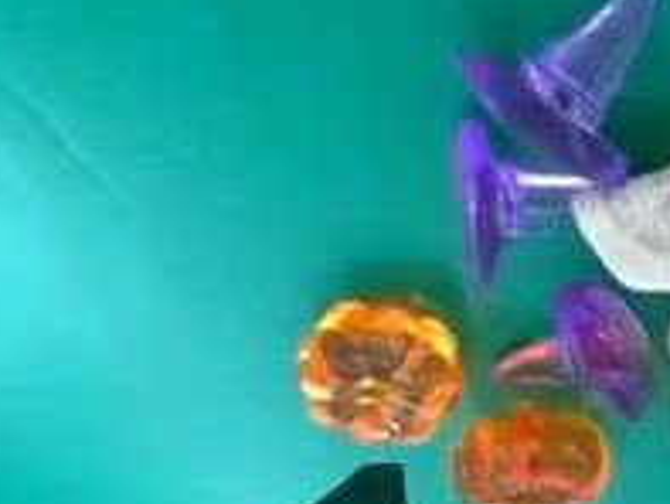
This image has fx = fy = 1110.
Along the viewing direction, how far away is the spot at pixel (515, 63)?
Roughly 13 centimetres.
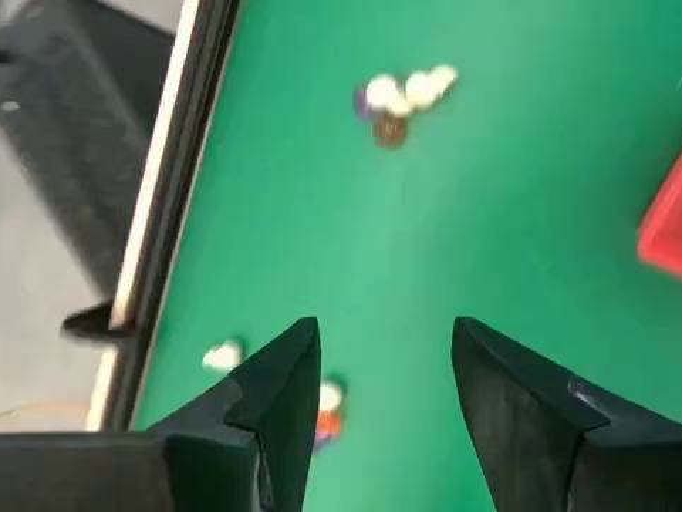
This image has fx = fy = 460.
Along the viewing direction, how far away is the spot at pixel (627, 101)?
Roughly 30 centimetres.
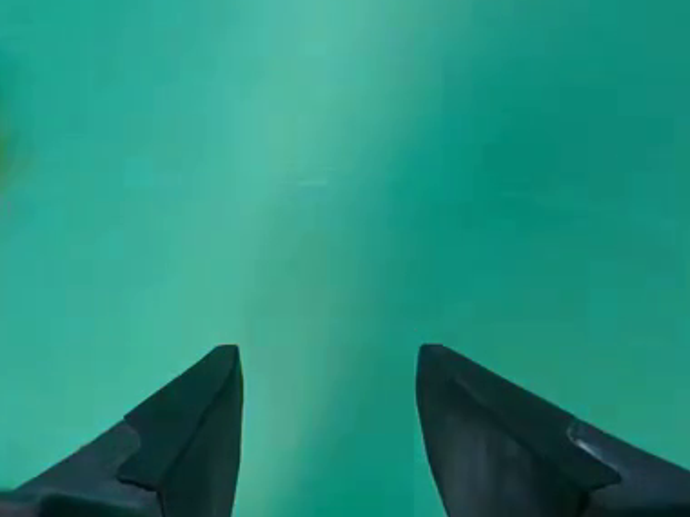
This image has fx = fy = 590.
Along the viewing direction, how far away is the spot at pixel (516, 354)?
Roughly 17 centimetres.
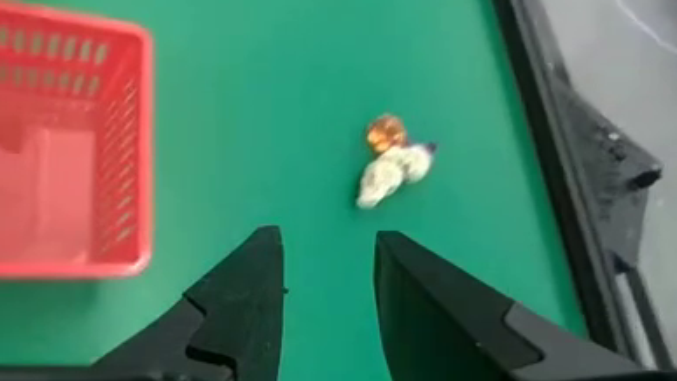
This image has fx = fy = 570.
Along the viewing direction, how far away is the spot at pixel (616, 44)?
Roughly 237 centimetres.
